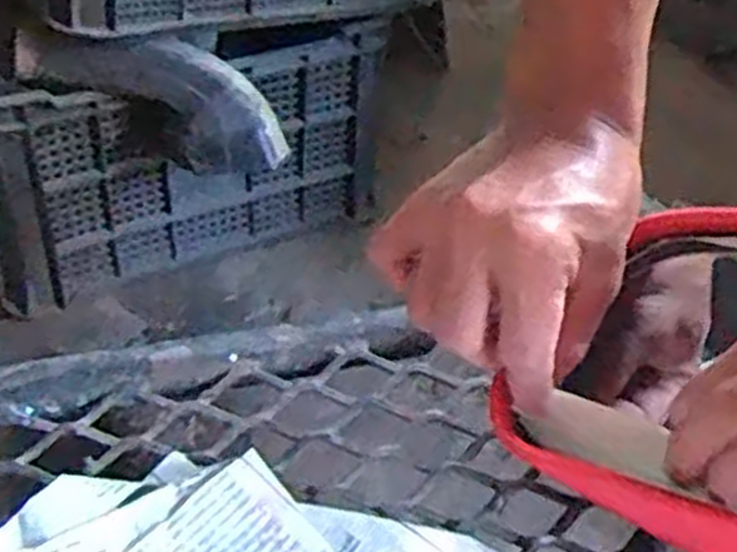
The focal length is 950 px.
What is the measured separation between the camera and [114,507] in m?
0.359

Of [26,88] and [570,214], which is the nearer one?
[570,214]

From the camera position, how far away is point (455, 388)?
0.425 metres

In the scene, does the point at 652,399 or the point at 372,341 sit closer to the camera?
the point at 652,399

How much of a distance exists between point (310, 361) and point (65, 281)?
0.806m

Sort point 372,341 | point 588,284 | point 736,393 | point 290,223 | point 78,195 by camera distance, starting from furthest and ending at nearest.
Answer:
point 290,223, point 78,195, point 372,341, point 588,284, point 736,393

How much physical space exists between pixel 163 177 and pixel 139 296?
0.557ft

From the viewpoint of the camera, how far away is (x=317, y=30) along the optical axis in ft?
3.675

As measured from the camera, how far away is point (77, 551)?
34.7cm

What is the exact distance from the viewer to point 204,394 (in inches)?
16.42

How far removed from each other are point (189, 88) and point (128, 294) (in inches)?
13.75

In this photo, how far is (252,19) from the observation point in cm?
104.7

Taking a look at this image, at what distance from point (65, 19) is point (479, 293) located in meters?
0.740

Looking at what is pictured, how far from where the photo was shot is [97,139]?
3.534 feet

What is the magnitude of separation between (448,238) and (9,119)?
2.597 feet

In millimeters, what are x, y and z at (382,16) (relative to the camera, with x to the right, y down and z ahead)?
(18, -319, 1156)

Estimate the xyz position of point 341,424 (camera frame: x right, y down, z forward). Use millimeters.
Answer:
(-11, 63, 405)

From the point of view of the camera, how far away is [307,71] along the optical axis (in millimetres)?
1148

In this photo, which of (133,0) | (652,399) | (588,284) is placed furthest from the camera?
(133,0)

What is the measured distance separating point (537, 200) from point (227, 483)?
15.7cm

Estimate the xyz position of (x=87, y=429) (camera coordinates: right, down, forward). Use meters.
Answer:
(-0.118, 0.064, 0.399)

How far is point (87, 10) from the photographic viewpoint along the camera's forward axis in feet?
3.049
